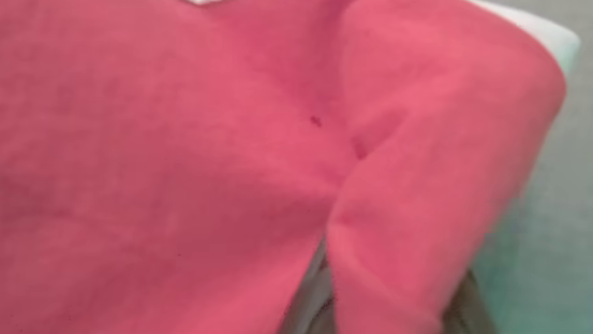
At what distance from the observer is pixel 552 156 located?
14.1 centimetres

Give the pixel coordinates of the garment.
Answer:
(71, 146)

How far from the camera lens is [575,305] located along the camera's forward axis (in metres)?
0.115

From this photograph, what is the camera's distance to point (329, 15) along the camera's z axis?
11.6cm

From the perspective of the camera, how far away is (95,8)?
0.422ft

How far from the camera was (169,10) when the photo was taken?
13.3 cm

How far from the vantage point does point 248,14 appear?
0.128 m

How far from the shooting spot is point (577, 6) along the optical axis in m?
0.184

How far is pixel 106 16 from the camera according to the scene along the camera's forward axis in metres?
0.128
